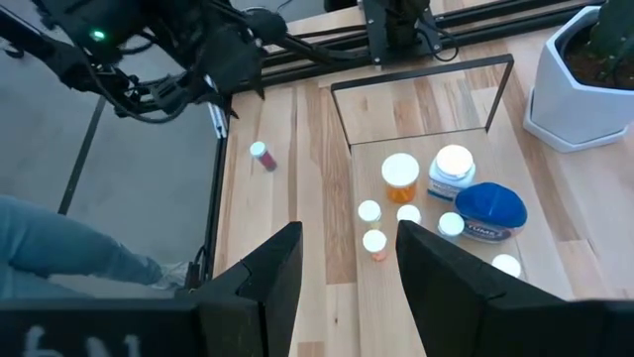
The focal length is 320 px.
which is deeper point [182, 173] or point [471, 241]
point [182, 173]
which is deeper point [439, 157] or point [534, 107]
point [534, 107]
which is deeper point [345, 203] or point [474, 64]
point [345, 203]
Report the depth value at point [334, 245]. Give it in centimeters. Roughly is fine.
approximately 49 cm
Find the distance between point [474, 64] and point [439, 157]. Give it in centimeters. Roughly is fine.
approximately 11 cm
